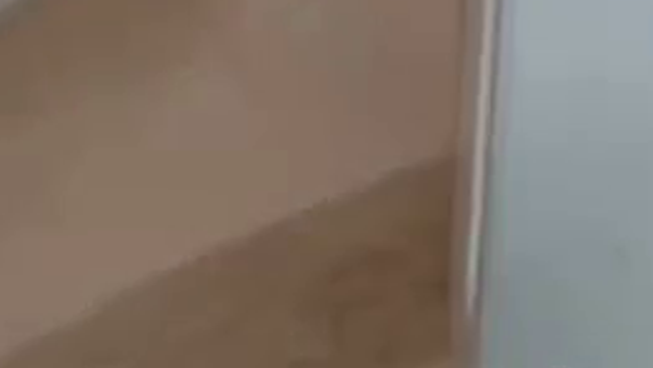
Measured from the camera, point 286,289 is 19.6 cm away.
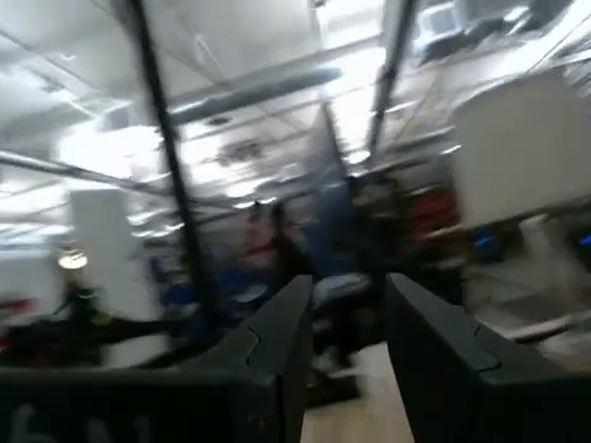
Measured from the camera, point 570,31 is 350.8 cm away.
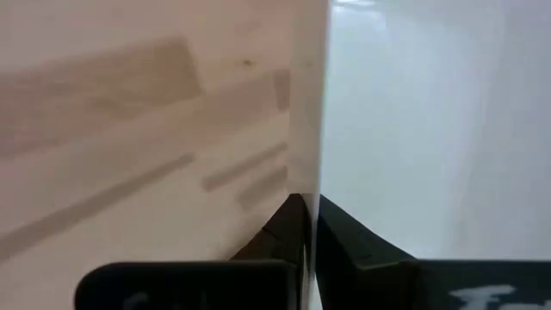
Measured from the camera, point 85,165 is 19.3 cm away.
